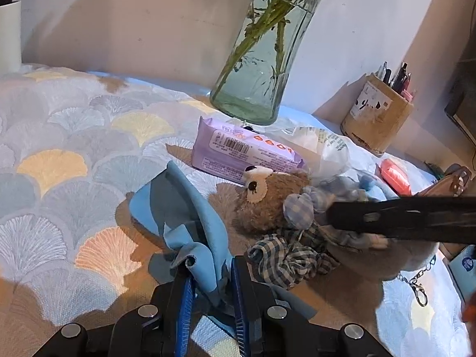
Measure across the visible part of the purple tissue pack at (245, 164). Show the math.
Physical size ≈ 4.2 cm
Opposite edges: (240, 183), (256, 132)
Size in the image = √((256 - 240)² + (183 - 132)²) = 53 px
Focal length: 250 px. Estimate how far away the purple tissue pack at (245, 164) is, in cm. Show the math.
Distance from the camera = focal length × physical size / size in the image = 250 × 4.2 / 53 = 19.8 cm
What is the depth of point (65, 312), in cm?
10.1
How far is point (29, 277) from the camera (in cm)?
10.5
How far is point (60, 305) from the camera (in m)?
0.103
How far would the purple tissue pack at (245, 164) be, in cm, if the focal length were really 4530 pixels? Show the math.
Distance from the camera = focal length × physical size / size in the image = 4530 × 4.2 / 53 = 359.0 cm
